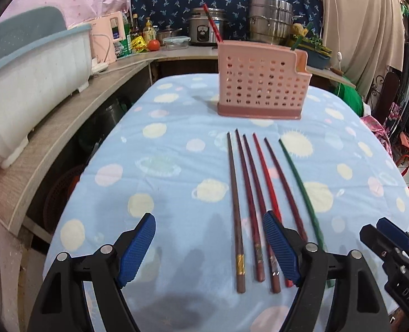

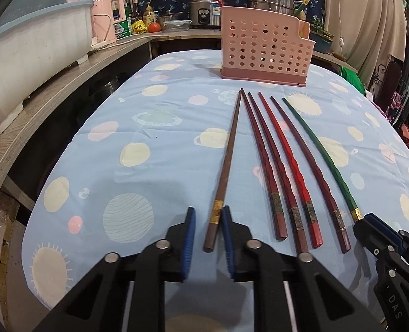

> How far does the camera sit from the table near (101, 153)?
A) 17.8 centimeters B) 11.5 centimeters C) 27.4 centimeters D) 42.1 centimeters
A) 17.8 centimeters
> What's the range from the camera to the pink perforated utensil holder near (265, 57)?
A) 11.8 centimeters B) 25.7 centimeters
B) 25.7 centimeters
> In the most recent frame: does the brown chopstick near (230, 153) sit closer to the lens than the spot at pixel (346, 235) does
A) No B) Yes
A) No
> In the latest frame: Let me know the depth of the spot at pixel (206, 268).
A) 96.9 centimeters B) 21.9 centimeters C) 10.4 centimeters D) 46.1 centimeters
C) 10.4 centimeters
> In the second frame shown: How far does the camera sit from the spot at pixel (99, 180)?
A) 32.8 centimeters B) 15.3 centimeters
B) 15.3 centimeters
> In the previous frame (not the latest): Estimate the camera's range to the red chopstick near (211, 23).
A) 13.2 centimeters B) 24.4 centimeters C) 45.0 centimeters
B) 24.4 centimeters
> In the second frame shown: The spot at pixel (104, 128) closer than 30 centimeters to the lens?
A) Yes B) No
A) Yes
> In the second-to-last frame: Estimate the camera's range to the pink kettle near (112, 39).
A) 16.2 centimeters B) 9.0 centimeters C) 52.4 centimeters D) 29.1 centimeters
C) 52.4 centimeters
